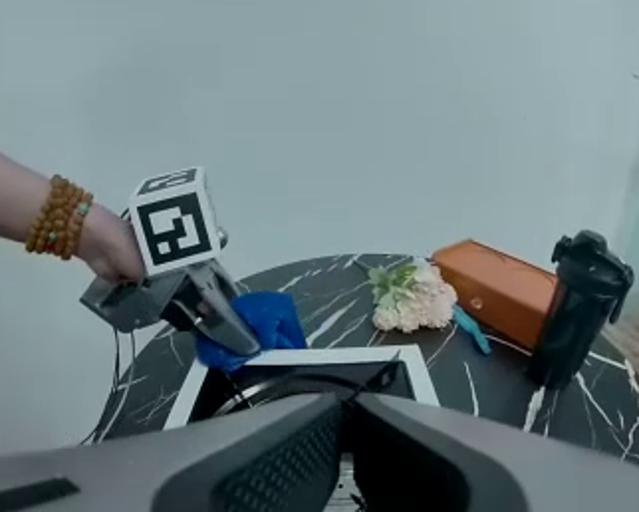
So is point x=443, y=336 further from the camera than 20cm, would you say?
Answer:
yes
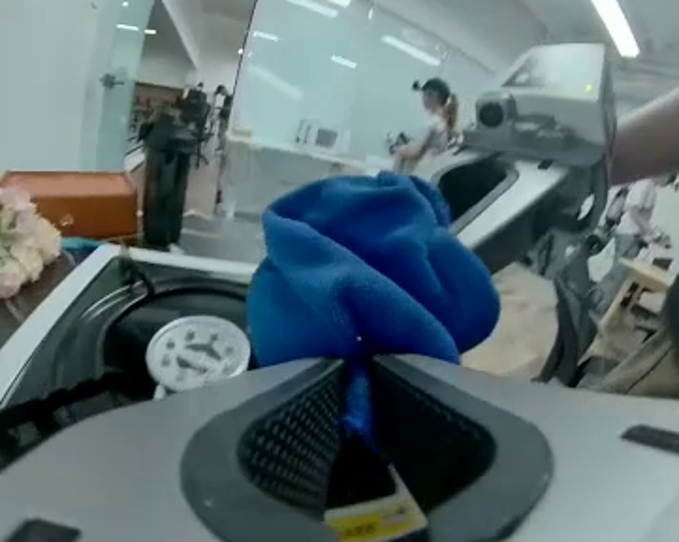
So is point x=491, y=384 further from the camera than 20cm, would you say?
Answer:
no
